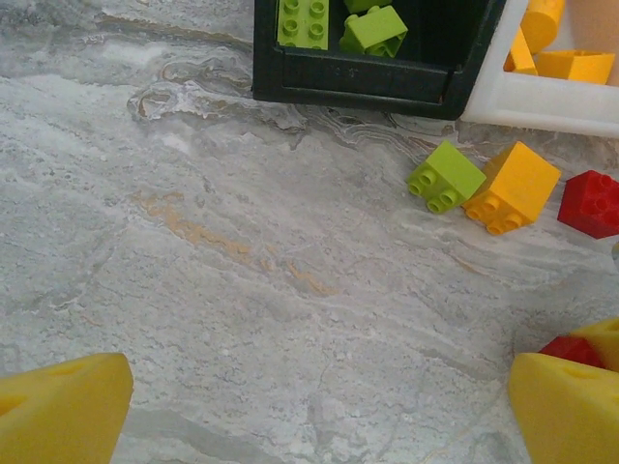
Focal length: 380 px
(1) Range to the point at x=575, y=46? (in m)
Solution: 0.275 meters
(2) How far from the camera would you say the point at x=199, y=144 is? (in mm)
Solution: 222 millimeters
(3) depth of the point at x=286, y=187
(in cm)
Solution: 22.4 centimeters
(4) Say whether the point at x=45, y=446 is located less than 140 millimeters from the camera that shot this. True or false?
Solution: True
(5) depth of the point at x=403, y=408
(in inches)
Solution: 8.1 inches
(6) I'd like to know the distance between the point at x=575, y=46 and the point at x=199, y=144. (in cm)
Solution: 27.8 centimeters
